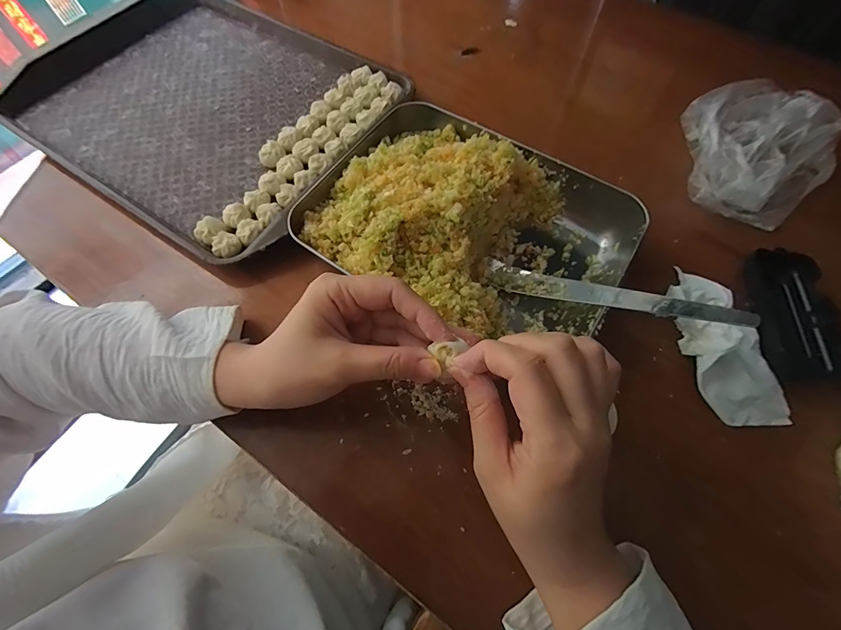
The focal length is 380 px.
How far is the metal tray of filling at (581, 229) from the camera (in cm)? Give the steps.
Endpoints: (311, 187), (605, 318)
Real size: about 27.1 cm
Size in the image = sqrt((605 - 311)^2 + (318 - 187)^2) = 322 px
Depth = focal length * real size / size in the image = 380 * 27.1 / 322 = 32.0 cm
